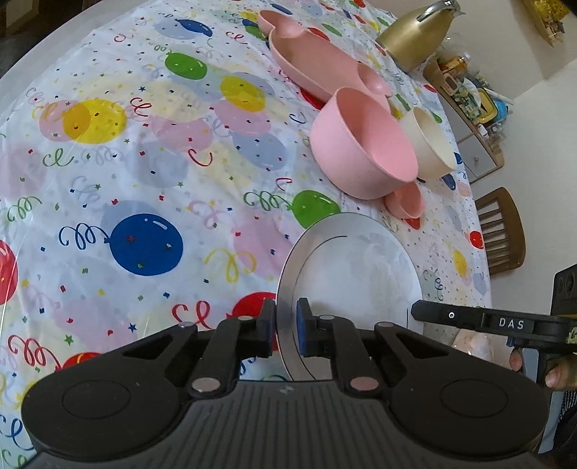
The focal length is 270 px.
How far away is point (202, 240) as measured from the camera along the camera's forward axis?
16.6 cm

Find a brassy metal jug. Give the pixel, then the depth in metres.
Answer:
[415,36], 0.493 metres

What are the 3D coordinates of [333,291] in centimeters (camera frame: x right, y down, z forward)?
(3.4, 3.6, 18.5)

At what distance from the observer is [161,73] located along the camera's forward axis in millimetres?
190

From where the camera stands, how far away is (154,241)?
0.149m

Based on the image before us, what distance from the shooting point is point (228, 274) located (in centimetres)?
16.8

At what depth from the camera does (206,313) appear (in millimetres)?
152

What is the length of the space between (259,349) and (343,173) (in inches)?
6.79

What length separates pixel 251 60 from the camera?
0.851ft

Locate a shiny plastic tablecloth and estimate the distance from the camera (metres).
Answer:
(144, 162), 0.161 metres

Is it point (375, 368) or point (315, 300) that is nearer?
point (375, 368)

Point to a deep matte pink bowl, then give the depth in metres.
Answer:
[361, 152], 0.197 metres

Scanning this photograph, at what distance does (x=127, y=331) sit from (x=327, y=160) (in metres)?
0.199

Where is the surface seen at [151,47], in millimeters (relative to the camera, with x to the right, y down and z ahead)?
(-133, -192, 193)

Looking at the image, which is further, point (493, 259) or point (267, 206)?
point (493, 259)

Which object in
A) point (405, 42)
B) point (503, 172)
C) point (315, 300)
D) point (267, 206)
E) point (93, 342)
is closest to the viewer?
point (93, 342)

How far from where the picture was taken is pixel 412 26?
0.475 m

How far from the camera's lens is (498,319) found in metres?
0.143

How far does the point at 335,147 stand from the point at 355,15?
719 mm

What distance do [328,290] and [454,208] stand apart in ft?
1.210

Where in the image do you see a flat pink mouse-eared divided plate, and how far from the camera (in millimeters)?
[314,61], 324 millimeters
